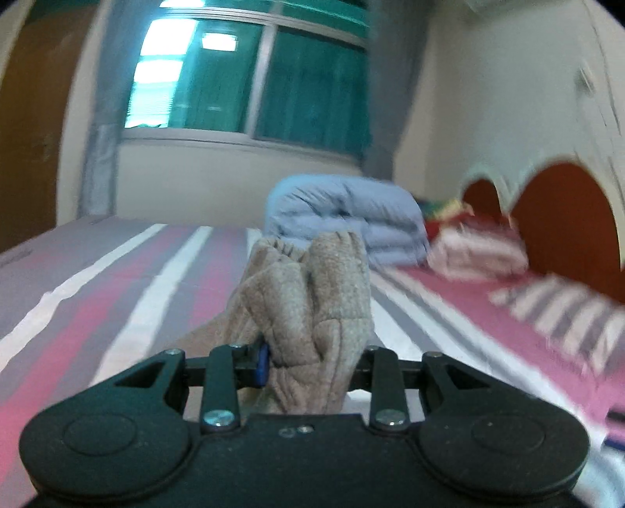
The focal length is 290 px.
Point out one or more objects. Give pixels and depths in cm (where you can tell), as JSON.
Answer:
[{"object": "striped bed", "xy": [117, 281], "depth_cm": 47.8}, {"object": "pants", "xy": [313, 313]}]

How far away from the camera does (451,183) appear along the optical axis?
1498mm

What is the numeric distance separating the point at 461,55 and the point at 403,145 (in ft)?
2.477

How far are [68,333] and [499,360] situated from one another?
673 mm

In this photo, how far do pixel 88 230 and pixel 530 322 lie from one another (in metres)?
1.357

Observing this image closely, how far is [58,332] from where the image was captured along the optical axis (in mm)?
287

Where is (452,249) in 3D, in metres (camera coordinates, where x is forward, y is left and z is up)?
(0.905, -0.492, 0.060)

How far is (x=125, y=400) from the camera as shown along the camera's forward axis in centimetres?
6.0

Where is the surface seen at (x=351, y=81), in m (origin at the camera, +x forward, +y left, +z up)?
(1.525, -0.276, 1.128)

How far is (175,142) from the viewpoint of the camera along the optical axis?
4.329ft

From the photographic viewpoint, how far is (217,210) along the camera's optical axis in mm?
1477

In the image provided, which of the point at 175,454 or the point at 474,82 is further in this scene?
the point at 474,82

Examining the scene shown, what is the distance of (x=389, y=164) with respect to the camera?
1.611 meters

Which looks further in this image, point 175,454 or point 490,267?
point 490,267

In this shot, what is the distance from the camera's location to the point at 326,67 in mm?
1461

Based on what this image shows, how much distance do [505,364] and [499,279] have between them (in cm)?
69.3

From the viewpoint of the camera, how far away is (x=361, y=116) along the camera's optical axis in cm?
160.8

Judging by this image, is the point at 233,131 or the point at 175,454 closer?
the point at 175,454
